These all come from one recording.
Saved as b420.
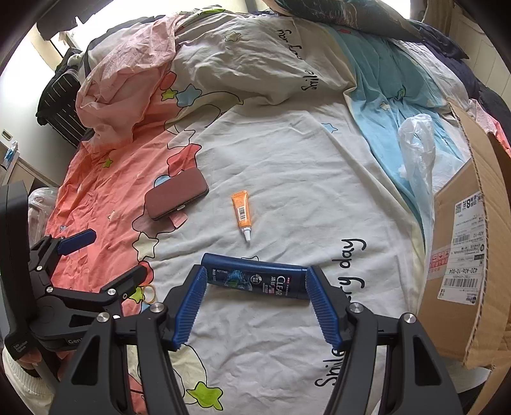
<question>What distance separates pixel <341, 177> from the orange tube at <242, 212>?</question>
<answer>~154mm</answer>
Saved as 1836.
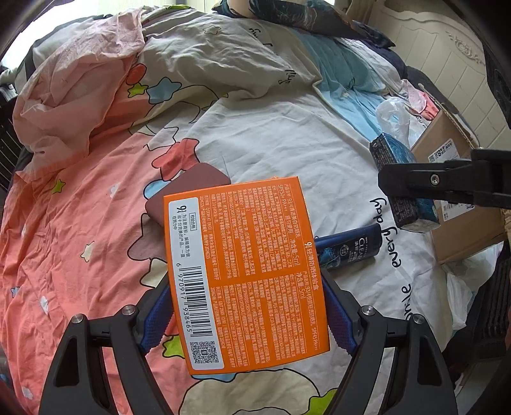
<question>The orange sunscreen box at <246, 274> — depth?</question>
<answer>~91mm</answer>
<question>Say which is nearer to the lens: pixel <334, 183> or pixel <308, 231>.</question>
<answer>pixel <308, 231></answer>
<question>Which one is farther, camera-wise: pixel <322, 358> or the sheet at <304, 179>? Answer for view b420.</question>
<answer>the sheet at <304, 179></answer>
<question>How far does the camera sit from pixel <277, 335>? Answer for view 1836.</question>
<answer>~83mm</answer>
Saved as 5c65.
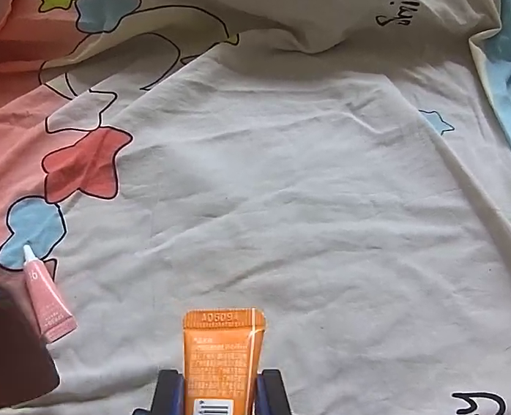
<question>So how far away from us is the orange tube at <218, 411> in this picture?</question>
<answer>~110mm</answer>
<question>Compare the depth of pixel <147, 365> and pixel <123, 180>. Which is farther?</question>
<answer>pixel <123, 180></answer>
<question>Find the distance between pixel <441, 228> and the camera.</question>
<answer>~277mm</answer>
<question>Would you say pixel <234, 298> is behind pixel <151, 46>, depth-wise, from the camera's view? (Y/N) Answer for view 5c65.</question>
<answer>N</answer>
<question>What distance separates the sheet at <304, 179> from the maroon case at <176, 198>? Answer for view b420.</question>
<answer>~196mm</answer>
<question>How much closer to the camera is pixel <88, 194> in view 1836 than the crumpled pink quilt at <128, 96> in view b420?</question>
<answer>80mm</answer>
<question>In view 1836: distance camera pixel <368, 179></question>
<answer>~279mm</answer>
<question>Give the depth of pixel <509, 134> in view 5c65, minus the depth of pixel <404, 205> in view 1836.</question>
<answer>224mm</answer>
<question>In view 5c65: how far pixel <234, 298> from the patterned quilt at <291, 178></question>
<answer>~93mm</answer>
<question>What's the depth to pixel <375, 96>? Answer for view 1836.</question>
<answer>~414mm</answer>
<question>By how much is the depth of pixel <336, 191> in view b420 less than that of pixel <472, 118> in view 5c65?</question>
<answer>70mm</answer>
